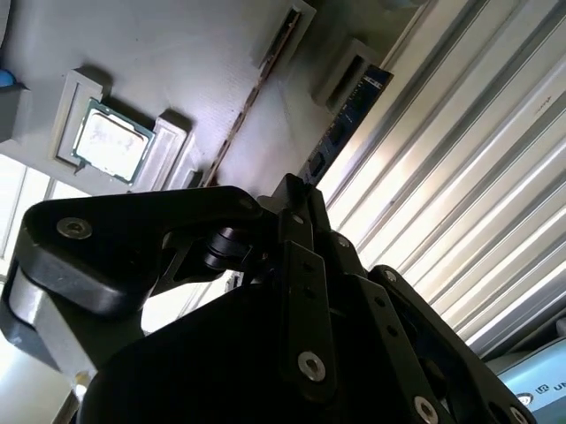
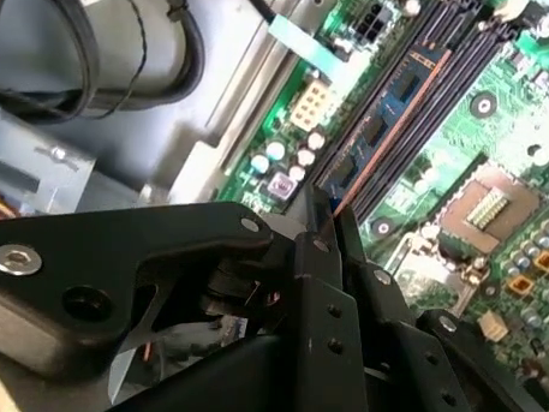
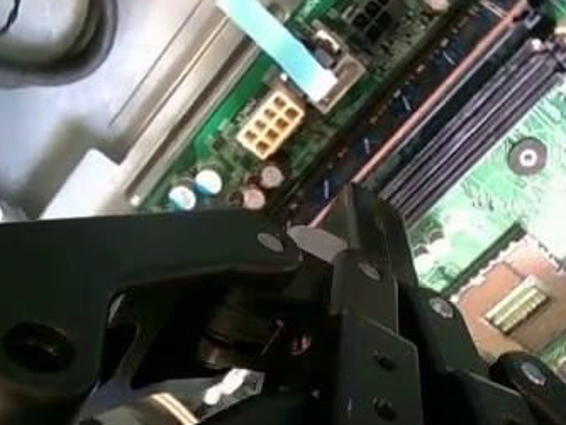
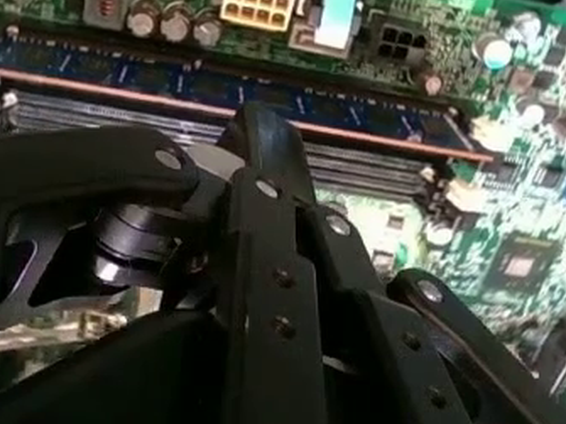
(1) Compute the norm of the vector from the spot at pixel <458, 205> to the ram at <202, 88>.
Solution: Approx. 8.6 centimeters
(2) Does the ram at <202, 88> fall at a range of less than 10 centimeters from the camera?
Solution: No
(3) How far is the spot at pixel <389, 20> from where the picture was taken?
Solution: Approx. 18.7 centimeters
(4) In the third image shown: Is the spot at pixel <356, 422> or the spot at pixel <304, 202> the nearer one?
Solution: The spot at pixel <356, 422>
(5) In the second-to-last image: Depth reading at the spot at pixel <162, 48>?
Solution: Approx. 20.7 centimeters
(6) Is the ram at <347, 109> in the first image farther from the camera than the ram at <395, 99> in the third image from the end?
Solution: No
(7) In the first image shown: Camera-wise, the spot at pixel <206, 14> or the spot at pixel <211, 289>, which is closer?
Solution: The spot at pixel <206, 14>
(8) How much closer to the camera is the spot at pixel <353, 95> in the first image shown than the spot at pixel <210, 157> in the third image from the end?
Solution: 9.3 centimeters
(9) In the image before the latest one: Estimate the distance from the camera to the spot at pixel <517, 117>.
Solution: Approx. 18.8 centimeters
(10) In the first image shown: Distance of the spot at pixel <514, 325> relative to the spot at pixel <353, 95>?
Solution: Approx. 25.8 centimeters
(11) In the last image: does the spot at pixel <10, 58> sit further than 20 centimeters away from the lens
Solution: No
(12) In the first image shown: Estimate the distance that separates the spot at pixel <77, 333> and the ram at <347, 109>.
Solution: Approx. 12.3 centimeters
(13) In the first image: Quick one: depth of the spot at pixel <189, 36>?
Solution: Approx. 17.7 centimeters
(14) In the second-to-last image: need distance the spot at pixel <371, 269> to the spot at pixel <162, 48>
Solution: Approx. 11.5 centimeters
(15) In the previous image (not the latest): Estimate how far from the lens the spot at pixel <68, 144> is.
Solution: Approx. 22.1 centimeters
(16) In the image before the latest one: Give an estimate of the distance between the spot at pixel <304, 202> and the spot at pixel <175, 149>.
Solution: Approx. 4.9 centimeters
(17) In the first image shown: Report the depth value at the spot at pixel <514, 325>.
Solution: Approx. 28.5 centimeters
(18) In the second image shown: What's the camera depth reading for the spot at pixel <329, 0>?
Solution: Approx. 20.3 centimeters
